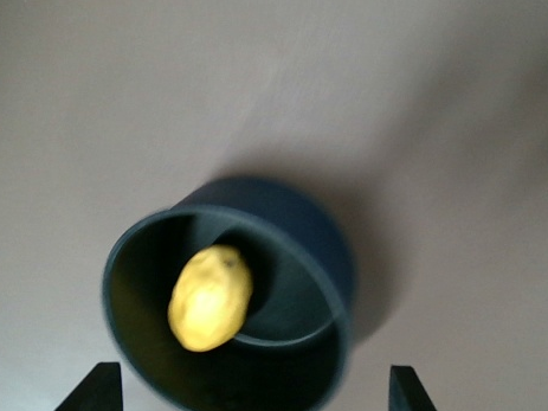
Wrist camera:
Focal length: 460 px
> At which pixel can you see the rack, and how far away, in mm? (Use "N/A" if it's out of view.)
N/A
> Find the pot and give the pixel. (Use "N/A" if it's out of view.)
(311, 242)
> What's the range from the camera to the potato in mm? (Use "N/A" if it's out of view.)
324
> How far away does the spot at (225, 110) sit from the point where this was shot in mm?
336
